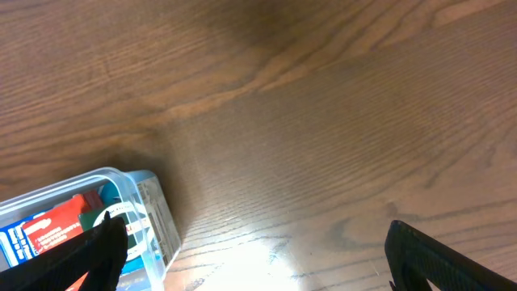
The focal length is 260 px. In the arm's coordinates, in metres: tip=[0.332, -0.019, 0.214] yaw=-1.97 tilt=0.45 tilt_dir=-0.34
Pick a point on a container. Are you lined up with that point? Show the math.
Container: at (132, 187)
Spot straight below the gripper: (262, 177)
Error right in the image ~ -0.127 m
Error up in the image ~ -0.003 m
Image right, in the arm's axes = (cos(yaw), sin(yaw)) = (cos(-1.97), sin(-1.97)) = (-0.389, -0.921)
Image up, in the arm's axes = (-sin(yaw), cos(yaw)) = (0.921, -0.389)
Move = error right * image right + error up * image up = -0.127 * (-0.389, -0.921) + (-0.003) * (0.921, -0.389) = (0.047, 0.118) m
Goal = tip + move = (0.332, -0.019) + (0.047, 0.118) = (0.379, 0.099) m
Length of the move = sqrt(0.047**2 + 0.118**2) = 0.127 m
Lined up (within 0.02 m)? 0.127 >= 0.02, so no
